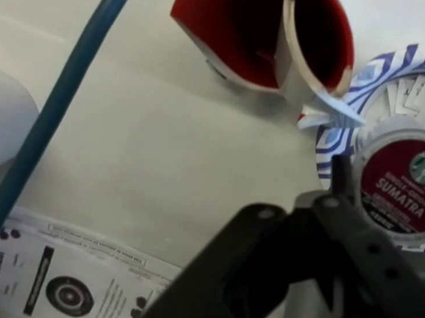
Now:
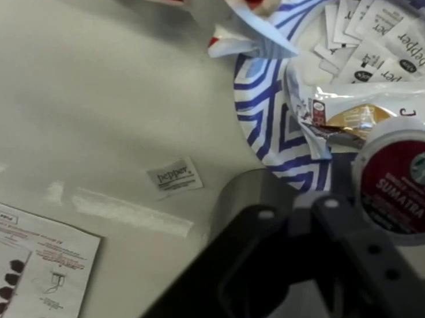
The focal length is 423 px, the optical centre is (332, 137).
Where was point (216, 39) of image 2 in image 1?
[303, 115]
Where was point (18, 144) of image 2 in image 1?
[152, 200]
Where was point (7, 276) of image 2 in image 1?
[133, 311]
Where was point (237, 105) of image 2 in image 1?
[318, 165]
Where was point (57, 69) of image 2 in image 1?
[185, 142]
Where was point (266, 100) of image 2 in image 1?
hidden
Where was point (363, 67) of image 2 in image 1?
hidden
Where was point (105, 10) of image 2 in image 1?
[222, 97]
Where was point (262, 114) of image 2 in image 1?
hidden
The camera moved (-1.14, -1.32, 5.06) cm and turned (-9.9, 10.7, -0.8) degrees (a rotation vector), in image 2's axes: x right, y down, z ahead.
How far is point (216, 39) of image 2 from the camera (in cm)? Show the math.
In image 1: (303, 115)
Lens distortion: small
Corrected for the turn = (303, 115) rotated by (9.9, -10.7, 0.8) degrees = (221, 37)
Shift in x = 221 - 216 = 5 px, too small to triangulate
Depth ~ 18.6 cm
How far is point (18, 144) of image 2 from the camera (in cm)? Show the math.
In image 1: (152, 200)
Lens distortion: small
Corrected for the turn = (152, 200) rotated by (9.9, -10.7, 0.8) degrees = (51, 126)
Shift in x = 51 - 18 = 33 px
Pixels from centre = 51 - 332 = -281 px
Depth = (focal length * move right - pixels from centre * move ahead) / shift = (423 * (-1.14) - (-281) * 5.06) / 33 = (-482.22 - (-1421.86)) / 33 = 939.64 / 33 = 28.5 cm
